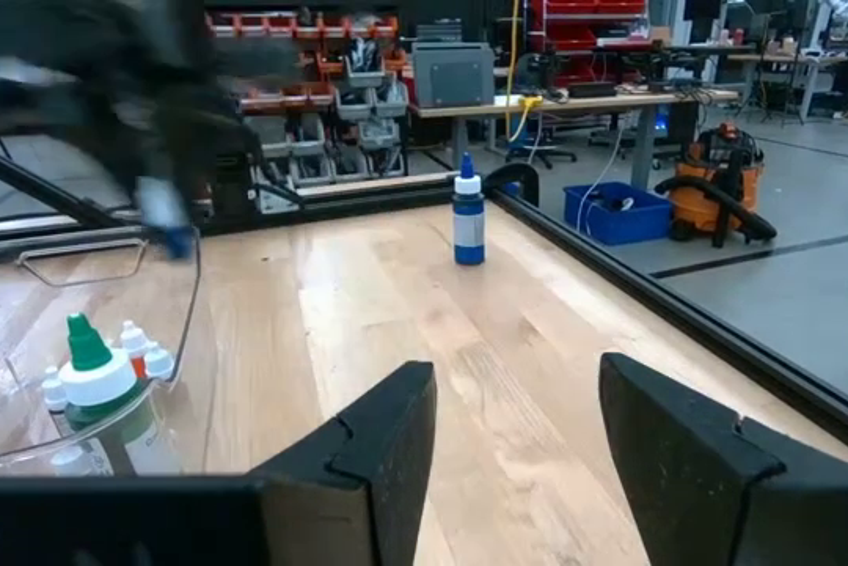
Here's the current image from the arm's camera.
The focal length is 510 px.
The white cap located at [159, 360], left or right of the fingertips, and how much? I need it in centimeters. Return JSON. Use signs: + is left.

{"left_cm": 13.8}

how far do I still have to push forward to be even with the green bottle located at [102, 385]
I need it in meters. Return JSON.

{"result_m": 0.054}

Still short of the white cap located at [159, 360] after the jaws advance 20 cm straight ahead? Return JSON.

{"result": false}

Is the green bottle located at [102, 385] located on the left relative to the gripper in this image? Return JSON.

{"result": true}

